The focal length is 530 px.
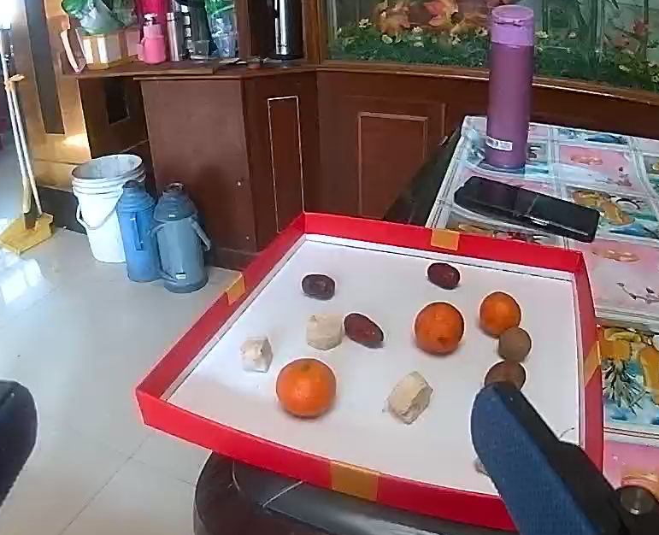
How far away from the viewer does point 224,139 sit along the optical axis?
1661mm

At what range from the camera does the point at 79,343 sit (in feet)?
5.051

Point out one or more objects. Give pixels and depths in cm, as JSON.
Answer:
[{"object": "red-rimmed white tray", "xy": [205, 328], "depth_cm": 34.9}, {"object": "white bucket", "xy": [107, 208], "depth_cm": 181.9}, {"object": "purple flask", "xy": [508, 86], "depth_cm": 65.4}, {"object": "black phone", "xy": [526, 208], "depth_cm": 55.8}]

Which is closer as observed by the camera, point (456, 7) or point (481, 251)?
point (481, 251)

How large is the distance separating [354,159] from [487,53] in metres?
0.565

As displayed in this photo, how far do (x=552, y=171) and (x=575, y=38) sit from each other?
0.972m

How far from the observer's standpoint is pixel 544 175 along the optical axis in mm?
682

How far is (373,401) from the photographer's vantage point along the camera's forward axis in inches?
12.38

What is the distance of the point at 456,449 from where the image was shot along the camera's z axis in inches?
11.06

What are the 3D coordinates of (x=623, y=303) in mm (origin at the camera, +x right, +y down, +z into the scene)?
(268, 36, 423)

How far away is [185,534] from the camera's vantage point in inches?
39.18

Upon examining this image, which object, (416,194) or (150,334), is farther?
(150,334)

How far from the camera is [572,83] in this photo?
1.366m

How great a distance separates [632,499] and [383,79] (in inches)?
62.99

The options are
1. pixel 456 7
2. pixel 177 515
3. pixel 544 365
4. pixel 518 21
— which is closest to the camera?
pixel 544 365

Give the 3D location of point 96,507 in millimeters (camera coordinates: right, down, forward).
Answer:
(-510, 560, 1026)

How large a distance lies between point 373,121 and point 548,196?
1.113 meters

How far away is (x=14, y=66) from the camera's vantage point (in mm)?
1901
